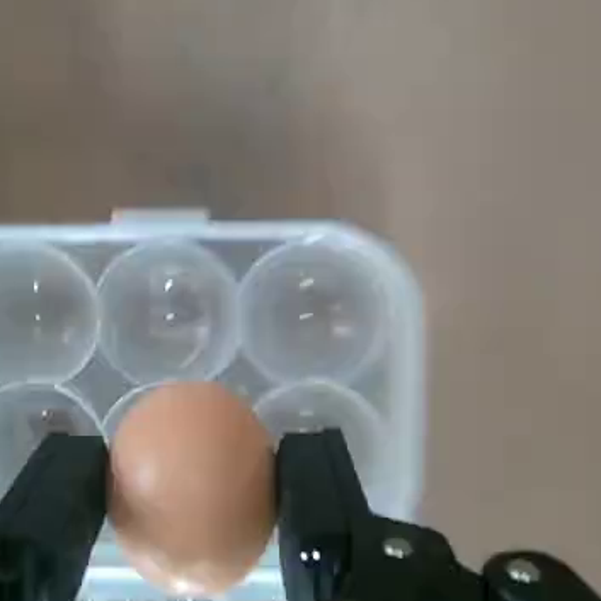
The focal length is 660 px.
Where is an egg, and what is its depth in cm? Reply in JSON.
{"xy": [191, 509], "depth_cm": 11.8}
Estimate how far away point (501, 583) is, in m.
0.087
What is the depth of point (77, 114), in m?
0.237
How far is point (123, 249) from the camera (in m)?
0.214
